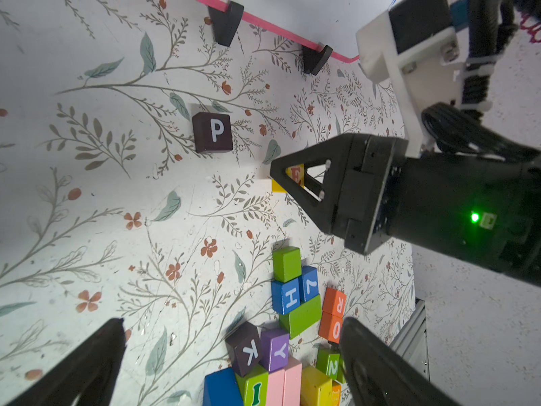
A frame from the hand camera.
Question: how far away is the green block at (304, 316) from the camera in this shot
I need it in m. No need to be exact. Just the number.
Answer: 0.26

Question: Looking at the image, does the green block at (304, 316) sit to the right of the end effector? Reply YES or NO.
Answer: YES

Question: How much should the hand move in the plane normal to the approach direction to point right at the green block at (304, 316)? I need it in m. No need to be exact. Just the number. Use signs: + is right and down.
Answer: 0.07, 0.14

